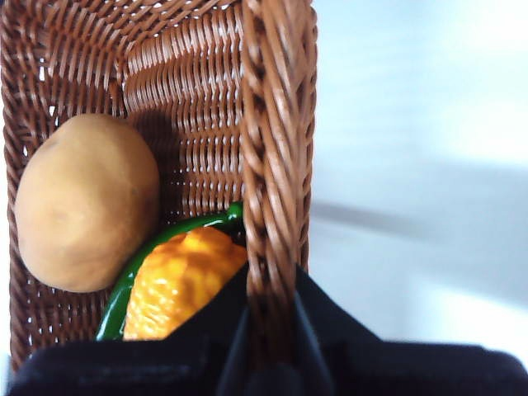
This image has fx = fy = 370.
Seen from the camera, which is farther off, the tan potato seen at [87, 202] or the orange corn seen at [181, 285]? the tan potato
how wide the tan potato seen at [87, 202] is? 8.3 centimeters
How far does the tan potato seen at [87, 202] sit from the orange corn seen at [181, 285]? 6.4 centimeters
